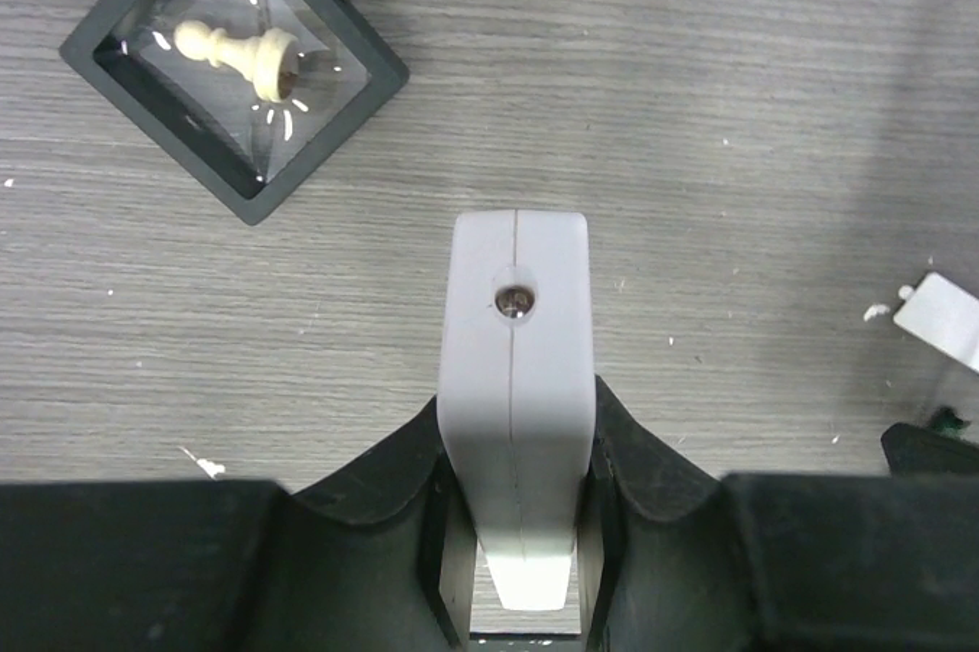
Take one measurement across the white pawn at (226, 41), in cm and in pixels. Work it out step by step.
Physical size: about 3.3 cm
Edge pixels: (187, 22), (294, 75)
Size in pixels = sqrt((294 - 187)^2 + (75 - 22)^2) = 119 px
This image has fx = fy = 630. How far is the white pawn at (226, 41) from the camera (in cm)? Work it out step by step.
Distance from the camera = focal length * physical size / size in pixels = 630 * 3.3 / 119 = 17.5 cm
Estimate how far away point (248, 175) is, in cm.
19.9
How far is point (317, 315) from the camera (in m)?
0.234
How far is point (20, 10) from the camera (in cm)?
18.5
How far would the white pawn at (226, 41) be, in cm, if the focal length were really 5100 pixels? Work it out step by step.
Distance from the camera = focal length * physical size / size in pixels = 5100 * 3.3 / 119 = 141.4 cm
